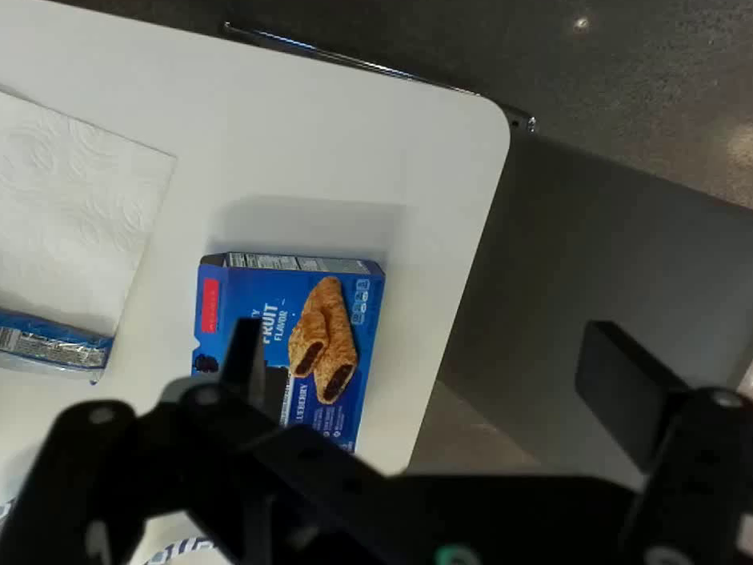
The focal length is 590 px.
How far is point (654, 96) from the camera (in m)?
1.382
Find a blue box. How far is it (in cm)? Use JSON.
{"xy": [288, 333], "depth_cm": 53.5}
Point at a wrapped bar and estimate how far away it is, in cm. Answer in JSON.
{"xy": [36, 342], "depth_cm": 51.9}
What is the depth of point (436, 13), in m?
1.219
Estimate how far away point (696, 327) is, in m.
0.640
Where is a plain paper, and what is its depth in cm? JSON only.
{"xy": [32, 174], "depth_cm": 48.3}
